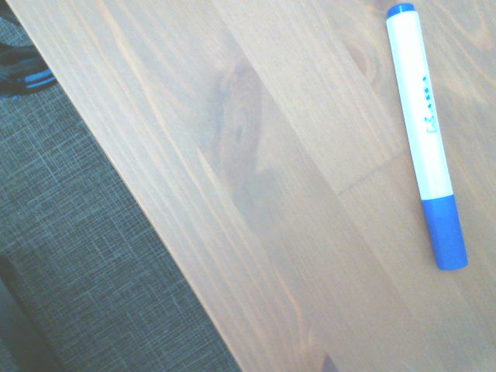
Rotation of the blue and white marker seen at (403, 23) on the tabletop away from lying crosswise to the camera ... 80°
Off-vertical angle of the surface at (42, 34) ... 90°
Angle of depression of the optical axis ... 88°
